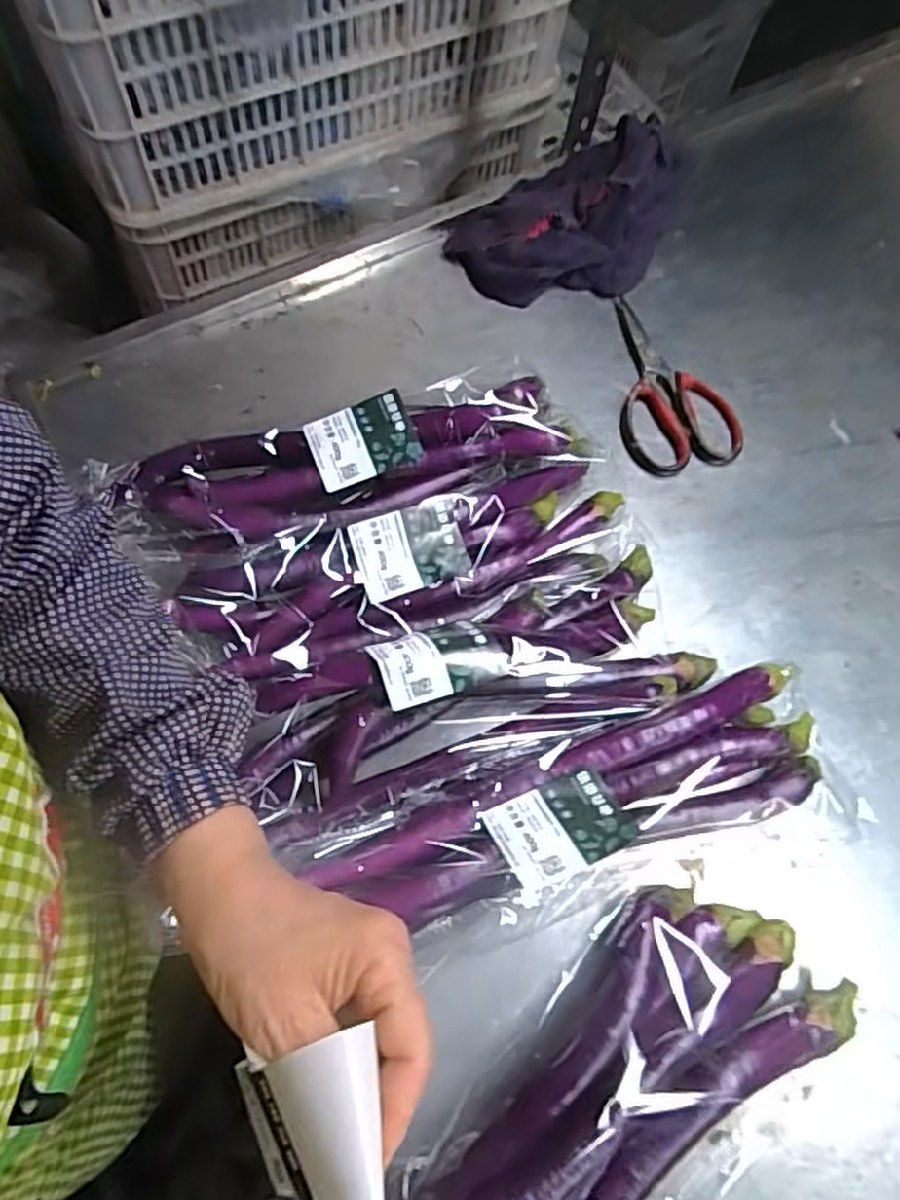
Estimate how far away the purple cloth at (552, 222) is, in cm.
68.4
